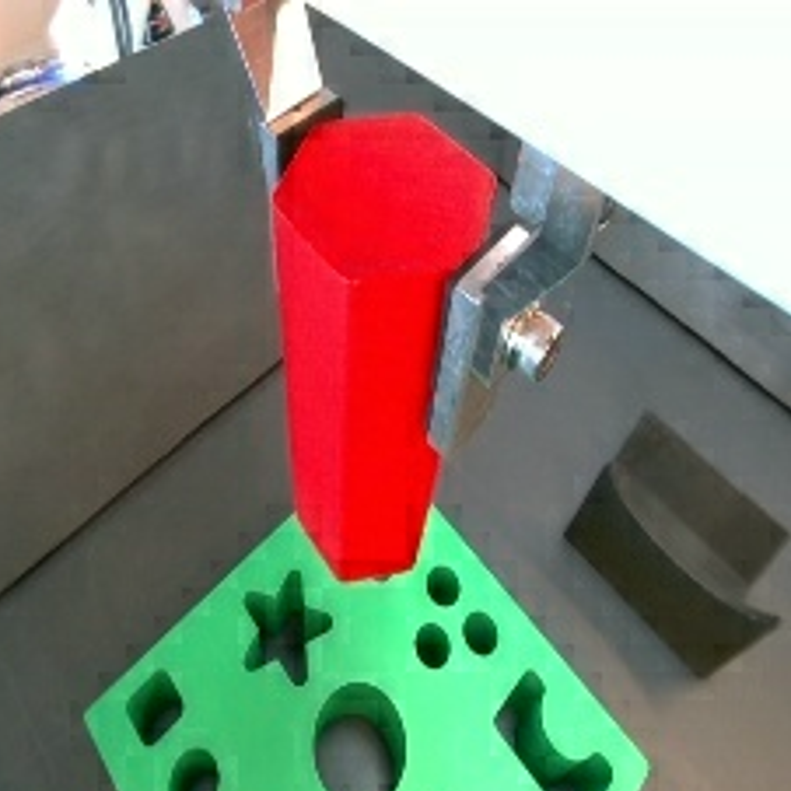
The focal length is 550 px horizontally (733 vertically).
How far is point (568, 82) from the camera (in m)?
0.070
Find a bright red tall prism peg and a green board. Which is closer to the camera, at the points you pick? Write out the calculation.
Bright red tall prism peg: pixel (358, 351), depth ≈ 12.1 cm
Green board: pixel (463, 729), depth ≈ 31.4 cm
Depths: 12.1 < 31.4
Closer: bright red tall prism peg
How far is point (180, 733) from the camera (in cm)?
30.6
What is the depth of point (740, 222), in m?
0.064
